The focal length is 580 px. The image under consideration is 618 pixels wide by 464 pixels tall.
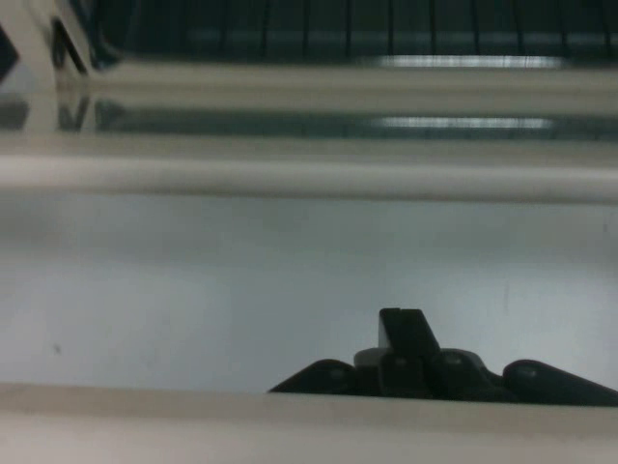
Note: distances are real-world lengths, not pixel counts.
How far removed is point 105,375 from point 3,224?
110 millimetres

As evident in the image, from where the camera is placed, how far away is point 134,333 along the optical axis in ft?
0.96

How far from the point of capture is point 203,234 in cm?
31.7

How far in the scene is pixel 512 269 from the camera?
0.30 m

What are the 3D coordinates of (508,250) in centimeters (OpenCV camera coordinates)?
(10.2, 1.0, 30.1)

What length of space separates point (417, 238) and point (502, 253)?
0.04 m

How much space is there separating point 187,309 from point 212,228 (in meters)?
0.05

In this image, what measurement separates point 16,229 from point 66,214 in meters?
0.03

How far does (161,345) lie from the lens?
290 millimetres

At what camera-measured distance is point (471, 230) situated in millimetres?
308

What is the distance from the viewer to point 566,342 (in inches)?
10.98

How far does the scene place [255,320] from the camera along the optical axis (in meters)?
0.29

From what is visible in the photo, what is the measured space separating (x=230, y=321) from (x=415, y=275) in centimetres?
9.7

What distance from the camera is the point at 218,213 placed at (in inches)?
12.73

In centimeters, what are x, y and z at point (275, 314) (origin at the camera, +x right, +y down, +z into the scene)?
(-1.7, 4.2, 29.2)

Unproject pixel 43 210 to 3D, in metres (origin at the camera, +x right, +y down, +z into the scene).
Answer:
(-0.149, -0.012, 0.330)

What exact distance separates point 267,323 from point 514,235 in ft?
0.44

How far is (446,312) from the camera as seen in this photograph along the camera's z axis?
28.7 centimetres
